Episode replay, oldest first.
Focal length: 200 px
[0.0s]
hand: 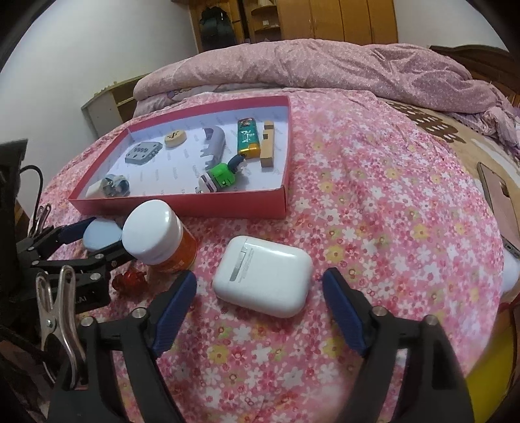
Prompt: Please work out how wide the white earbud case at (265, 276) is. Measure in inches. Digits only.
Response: 2.1

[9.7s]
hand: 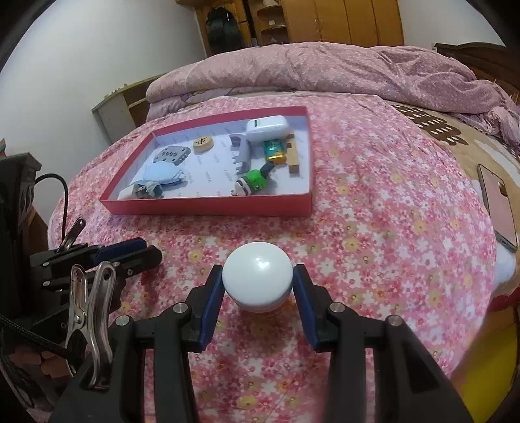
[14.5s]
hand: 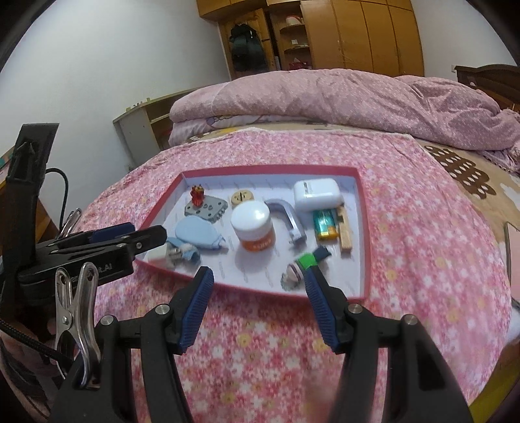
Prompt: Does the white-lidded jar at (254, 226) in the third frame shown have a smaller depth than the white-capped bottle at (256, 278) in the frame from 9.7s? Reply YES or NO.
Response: NO.

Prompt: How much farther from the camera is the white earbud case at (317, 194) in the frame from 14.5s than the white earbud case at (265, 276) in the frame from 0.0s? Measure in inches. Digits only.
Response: 4.3

